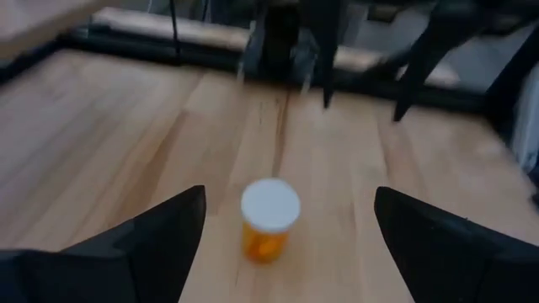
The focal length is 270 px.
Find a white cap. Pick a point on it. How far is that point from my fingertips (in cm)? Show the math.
Where the fingertips would meet: pixel (296, 201), depth ≈ 11.0 cm
White cap: pixel (270, 199), depth ≈ 20.6 cm
Ahead = object depth − fingertip depth = 20.6 − 11.0 = 9.6 cm
Right of the fingertips ≈ -1.1 cm
Down from the fingertips ≈ 1.5 cm
Distance = √(ahead² + right² + down²) = √(9.6² + (-1.1)² + 1.5²) = 9.8 cm
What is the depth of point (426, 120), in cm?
42.5
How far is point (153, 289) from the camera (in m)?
0.07
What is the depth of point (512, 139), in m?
0.40
